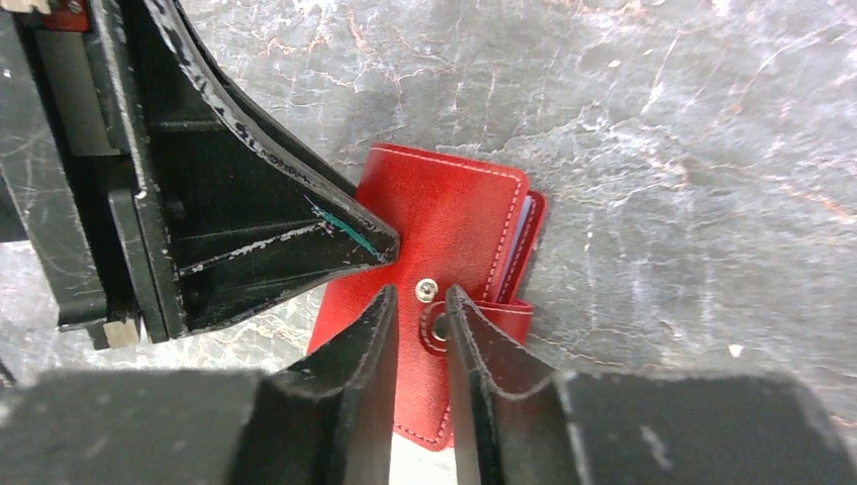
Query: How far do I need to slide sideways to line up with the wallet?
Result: Right: 1.5 cm.
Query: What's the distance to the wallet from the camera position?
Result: Around 16.2 cm.
